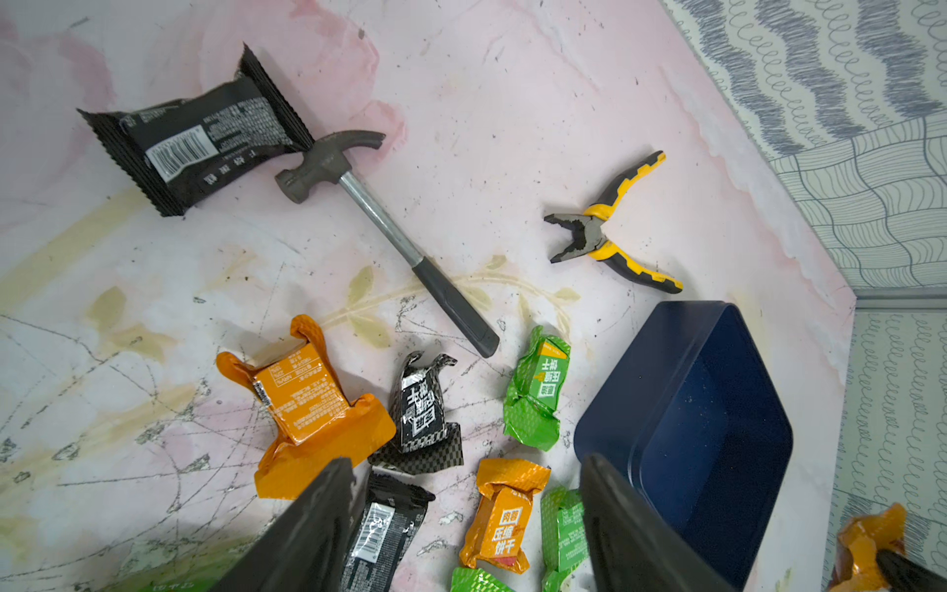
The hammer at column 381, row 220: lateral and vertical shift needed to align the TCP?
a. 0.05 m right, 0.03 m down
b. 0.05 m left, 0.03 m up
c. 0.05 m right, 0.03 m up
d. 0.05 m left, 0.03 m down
b.
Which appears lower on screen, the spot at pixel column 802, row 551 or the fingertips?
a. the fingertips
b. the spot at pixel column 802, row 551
b.
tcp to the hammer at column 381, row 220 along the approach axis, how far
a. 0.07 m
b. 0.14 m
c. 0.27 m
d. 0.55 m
b.
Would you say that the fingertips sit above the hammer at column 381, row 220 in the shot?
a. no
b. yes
a.
